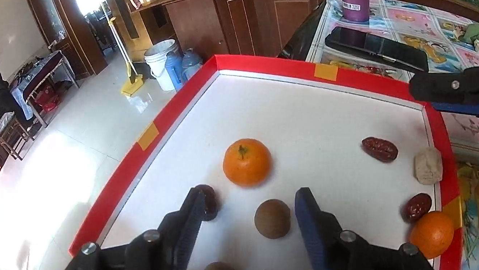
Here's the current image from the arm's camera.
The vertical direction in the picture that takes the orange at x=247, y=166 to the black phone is up.
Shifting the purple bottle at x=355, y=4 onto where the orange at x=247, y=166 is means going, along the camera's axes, 22.3 centimeters left, 29.3 centimeters down and 21.9 centimeters back.
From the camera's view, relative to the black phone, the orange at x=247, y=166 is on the left.
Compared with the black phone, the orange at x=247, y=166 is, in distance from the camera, closer.
